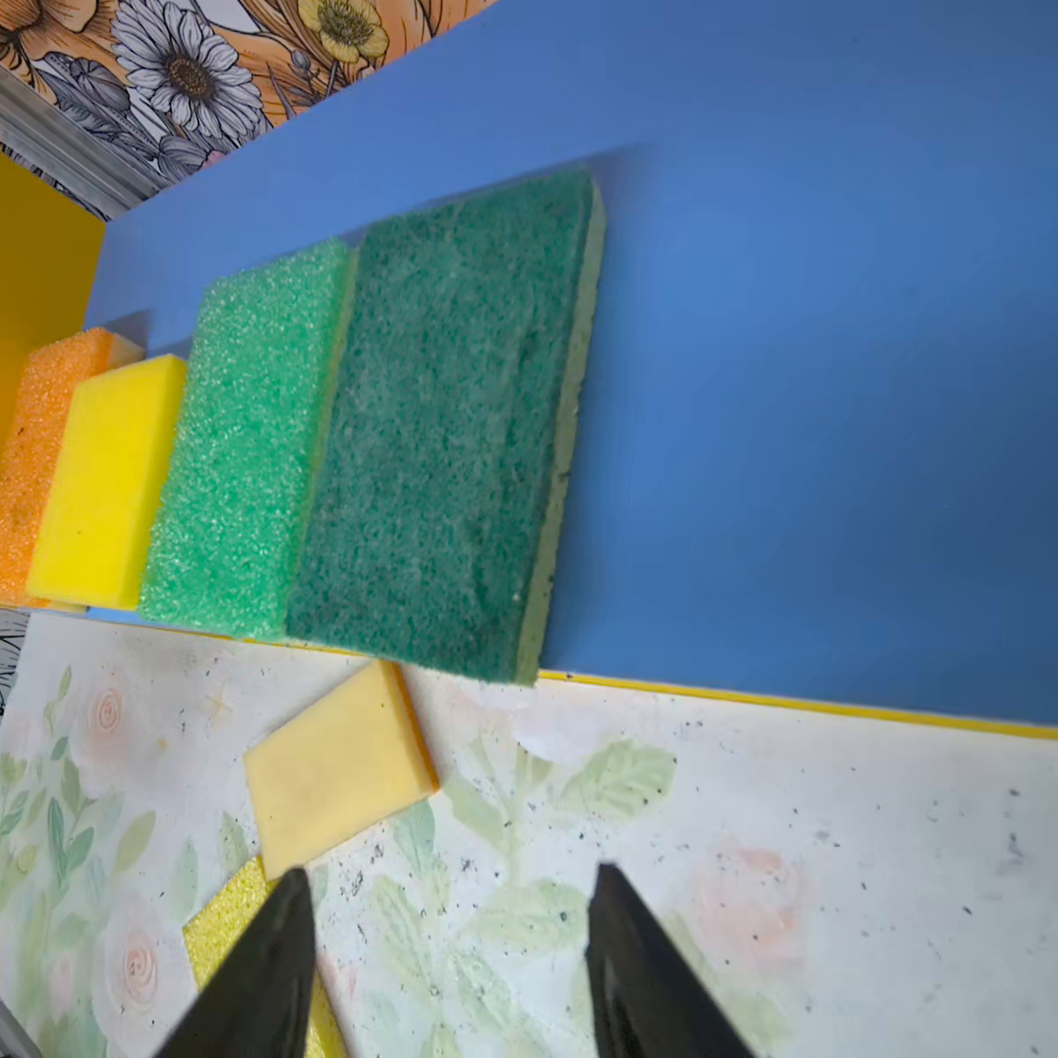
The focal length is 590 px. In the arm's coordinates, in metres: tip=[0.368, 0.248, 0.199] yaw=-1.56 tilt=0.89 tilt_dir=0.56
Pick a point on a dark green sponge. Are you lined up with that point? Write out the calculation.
Dark green sponge: at (444, 430)
Spot straight below the gripper: (688, 792)
Offset right in the image ≈ -0.013 m
Offset up in the image ≈ 0.089 m
Image right, in the arm's axes = (cos(yaw), sin(yaw)) = (cos(-1.56), sin(-1.56)) = (0.011, -1.000)
Image up, in the arm's axes = (-sin(yaw), cos(yaw)) = (1.000, 0.011)
Move = offset right · image right + offset up · image up = -0.013 · (0.011, -1.000) + 0.089 · (1.000, 0.011) = (0.089, 0.014) m
New position = tip + move = (0.368, 0.248) + (0.089, 0.014) = (0.457, 0.262) m
Distance to move = √(0.089² + 0.014²) = 0.090 m
Lined up (within 0.02 m)? 0.090 ≥ 0.02, so no
